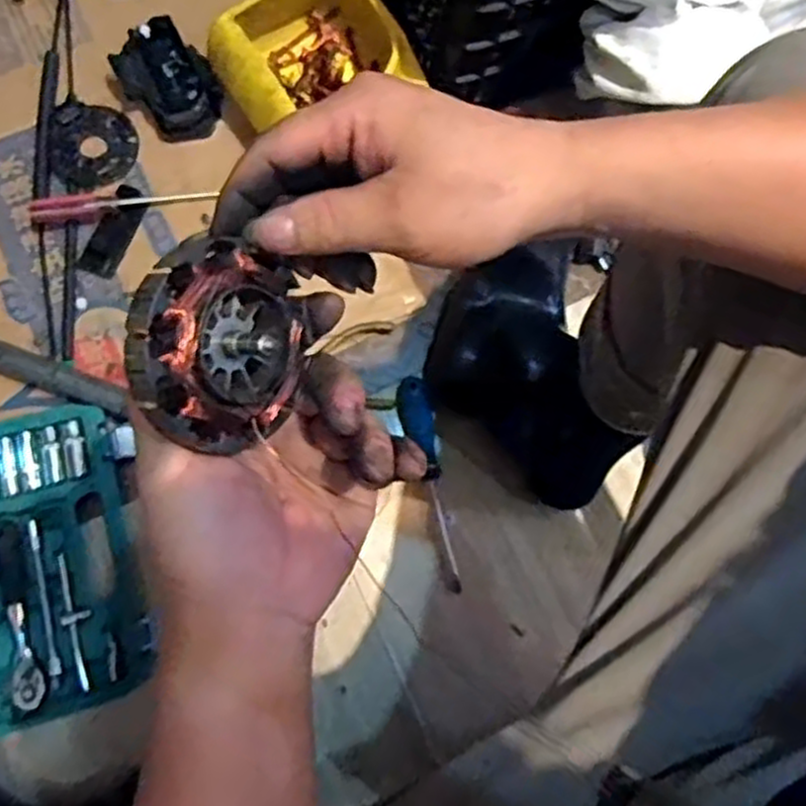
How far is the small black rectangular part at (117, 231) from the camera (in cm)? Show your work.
Edges: (135, 188), (92, 275)
True span parallel to the image plane ≈ 9.9 cm
Span in pixels = √((135 - 92)² + (275 - 188)²) = 97 px
Focal length ≈ 790 px
Depth = focal length · true span / span in pixels = 790 · 9.9 / 97 = 80.6 cm
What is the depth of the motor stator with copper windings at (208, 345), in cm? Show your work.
Edges: (208, 234), (209, 455)
True span parallel to the image plane ≈ 8.3 cm
Span in pixels = √((209 - 208)² + (455 - 234)²) = 221 px
Depth = focal length · true span / span in pixels = 790 · 8.3 / 221 = 29.7 cm
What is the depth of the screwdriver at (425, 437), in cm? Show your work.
Edges: (401, 382), (461, 590)
True span parallel to the image plane ≈ 20.7 cm
Span in pixels = √((461 - 401)² + (590 - 382)²) = 216 px
Depth = focal length · true span / span in pixels = 790 · 20.7 / 216 = 75.7 cm
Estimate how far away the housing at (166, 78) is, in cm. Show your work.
Edges: (128, 31), (214, 130)
True span parallel to the image plane ≈ 14.0 cm
Span in pixels = √((214 - 128)² + (130 - 31)²) = 131 px
Depth = focal length · true span / span in pixels = 790 · 14.0 / 131 = 84.4 cm
